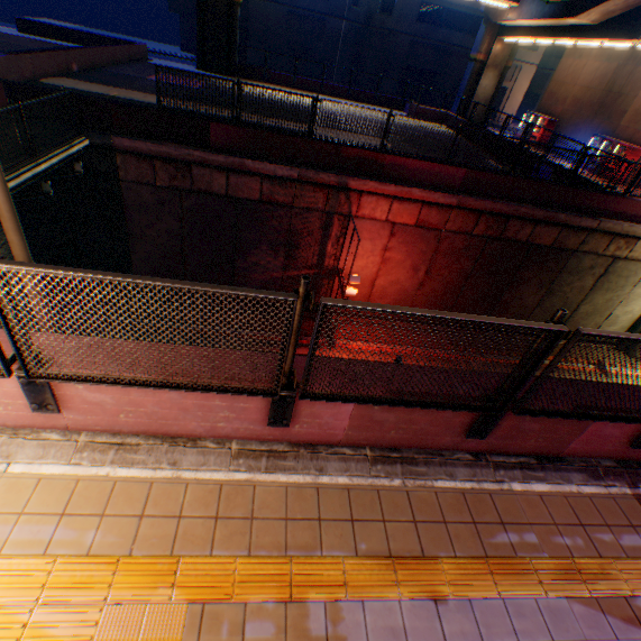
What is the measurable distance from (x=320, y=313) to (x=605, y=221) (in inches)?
655

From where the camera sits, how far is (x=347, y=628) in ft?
10.1

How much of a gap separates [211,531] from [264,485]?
66cm

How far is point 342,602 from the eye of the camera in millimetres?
3210

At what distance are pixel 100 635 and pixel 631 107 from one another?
106ft

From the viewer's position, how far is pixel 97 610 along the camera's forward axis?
2831mm

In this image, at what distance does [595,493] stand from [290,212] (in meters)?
11.7

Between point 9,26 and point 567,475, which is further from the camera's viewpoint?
point 9,26

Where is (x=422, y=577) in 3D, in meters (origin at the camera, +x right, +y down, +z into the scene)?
(0.97, 2.46, 3.49)

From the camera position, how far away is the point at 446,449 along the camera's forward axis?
4.62 m

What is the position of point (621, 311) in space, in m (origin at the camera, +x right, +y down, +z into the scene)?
(14.65, -0.46, 17.78)

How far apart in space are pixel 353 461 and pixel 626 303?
19.7 metres

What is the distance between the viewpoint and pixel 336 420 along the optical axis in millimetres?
4080

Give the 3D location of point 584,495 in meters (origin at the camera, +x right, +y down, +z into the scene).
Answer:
(3.28, 2.18, 4.56)

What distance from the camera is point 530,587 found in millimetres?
3611

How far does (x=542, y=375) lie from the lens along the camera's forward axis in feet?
11.6

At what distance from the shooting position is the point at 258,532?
11.5 feet

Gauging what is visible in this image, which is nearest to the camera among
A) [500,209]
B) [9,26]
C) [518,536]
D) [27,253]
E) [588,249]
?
[518,536]

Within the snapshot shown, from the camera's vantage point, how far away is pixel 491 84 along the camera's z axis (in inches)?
1176

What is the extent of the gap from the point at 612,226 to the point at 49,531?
1895 centimetres

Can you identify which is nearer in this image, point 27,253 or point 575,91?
point 27,253

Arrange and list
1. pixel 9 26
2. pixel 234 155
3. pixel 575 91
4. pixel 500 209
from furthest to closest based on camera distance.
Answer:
pixel 9 26 → pixel 575 91 → pixel 500 209 → pixel 234 155
